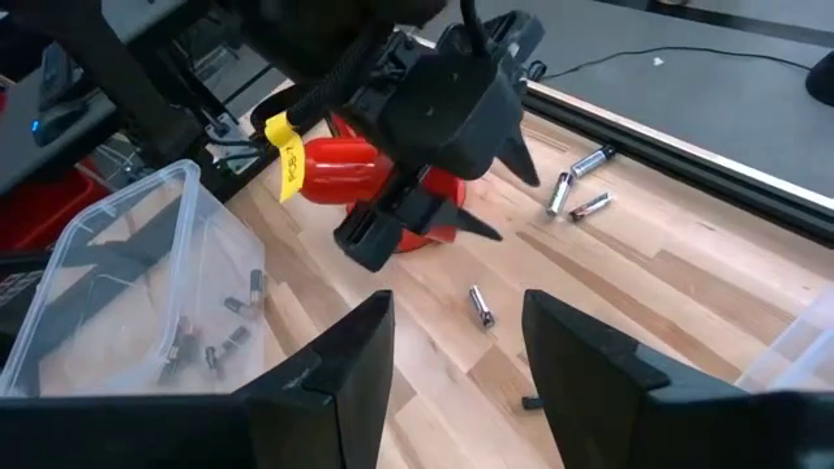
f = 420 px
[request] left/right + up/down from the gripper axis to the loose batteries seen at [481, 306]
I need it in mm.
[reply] 43 millimetres to the right and 151 millimetres down.
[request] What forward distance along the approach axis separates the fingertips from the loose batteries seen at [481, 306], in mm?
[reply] About 262 millimetres.
